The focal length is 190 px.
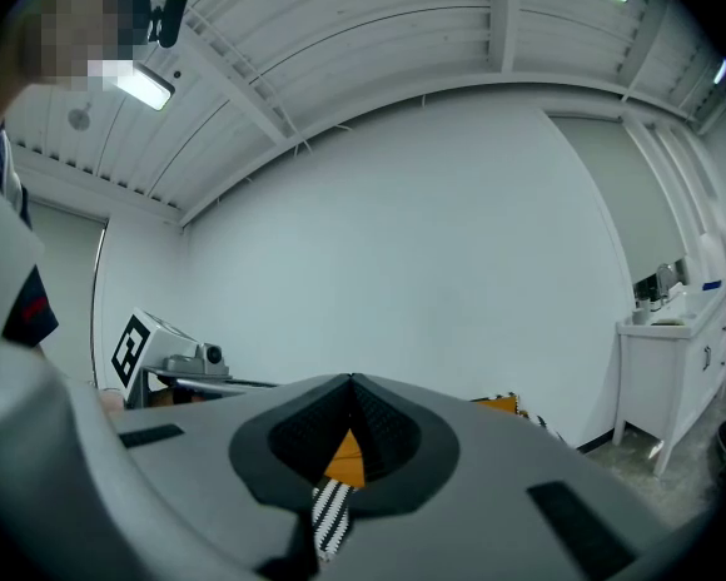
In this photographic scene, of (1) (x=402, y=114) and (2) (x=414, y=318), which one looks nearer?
(2) (x=414, y=318)

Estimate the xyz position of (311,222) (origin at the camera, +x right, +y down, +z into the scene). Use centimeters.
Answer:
(-39.3, -51.9, 135.1)

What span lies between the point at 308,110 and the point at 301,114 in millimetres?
73

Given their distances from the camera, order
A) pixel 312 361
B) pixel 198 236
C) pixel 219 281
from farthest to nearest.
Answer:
1. pixel 198 236
2. pixel 219 281
3. pixel 312 361

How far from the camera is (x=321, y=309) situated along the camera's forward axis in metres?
1.242

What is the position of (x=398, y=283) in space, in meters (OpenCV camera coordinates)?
(0.207, -0.039, 1.085)

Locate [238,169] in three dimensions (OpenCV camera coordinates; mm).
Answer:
(-1298, -1265, 1536)

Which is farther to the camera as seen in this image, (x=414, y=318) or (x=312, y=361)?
(x=312, y=361)

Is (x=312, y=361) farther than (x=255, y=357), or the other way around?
(x=255, y=357)

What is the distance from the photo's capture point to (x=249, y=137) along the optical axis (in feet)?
4.272

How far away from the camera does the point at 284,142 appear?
4.347 ft

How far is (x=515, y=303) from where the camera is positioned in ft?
2.818

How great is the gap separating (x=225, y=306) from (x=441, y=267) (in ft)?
6.247

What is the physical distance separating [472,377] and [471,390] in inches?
2.76

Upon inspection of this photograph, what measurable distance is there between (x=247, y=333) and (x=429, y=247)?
1580 millimetres

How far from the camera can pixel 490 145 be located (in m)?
0.950

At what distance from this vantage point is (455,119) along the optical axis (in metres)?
1.040

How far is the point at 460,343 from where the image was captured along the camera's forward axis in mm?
937

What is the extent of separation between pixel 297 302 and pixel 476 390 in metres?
1.250

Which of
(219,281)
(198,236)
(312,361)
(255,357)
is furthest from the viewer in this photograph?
(198,236)

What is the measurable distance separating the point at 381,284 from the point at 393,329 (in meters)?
0.274

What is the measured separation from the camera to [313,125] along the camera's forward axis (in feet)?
4.020

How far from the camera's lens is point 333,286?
4.033ft
